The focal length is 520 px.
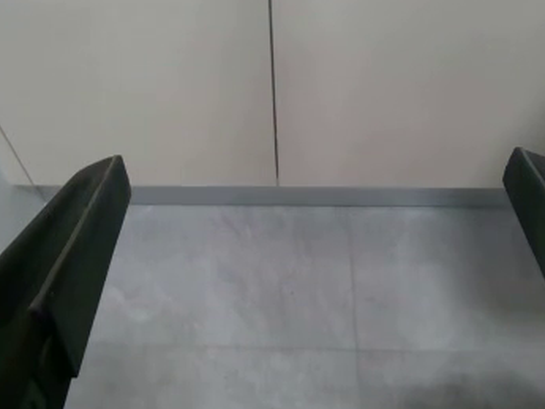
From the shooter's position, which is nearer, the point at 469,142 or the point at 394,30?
the point at 394,30

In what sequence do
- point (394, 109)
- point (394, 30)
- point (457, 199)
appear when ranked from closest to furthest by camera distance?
point (394, 30) < point (394, 109) < point (457, 199)

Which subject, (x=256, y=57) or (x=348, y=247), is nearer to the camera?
(x=256, y=57)

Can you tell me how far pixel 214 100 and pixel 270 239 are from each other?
13.33 inches

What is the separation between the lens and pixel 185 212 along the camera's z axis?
1.065m

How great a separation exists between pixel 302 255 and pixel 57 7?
22.78 inches

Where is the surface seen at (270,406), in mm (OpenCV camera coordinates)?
(-1, 312, 806)

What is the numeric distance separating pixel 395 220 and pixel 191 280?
1.344 ft

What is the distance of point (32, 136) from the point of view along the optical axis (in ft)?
2.768

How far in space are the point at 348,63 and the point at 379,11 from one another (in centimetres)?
8.6

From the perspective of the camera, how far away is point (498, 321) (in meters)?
0.865

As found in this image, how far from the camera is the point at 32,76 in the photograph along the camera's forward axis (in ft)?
2.446

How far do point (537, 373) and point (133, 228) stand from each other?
76.5cm

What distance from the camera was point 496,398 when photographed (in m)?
0.794

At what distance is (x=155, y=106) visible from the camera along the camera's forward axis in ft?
2.555

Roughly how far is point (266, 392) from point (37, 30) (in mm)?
621

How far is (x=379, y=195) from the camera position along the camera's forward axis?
102.0cm

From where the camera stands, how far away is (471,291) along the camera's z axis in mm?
904

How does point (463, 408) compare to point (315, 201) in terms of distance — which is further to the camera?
point (315, 201)

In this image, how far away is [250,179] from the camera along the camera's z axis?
0.901 meters

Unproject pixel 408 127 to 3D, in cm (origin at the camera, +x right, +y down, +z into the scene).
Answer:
(21.0, -12.0, 79.1)

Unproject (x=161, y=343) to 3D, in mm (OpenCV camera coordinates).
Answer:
(-185, 233, 878)

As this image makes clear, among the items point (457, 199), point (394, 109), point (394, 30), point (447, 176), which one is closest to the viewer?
point (394, 30)
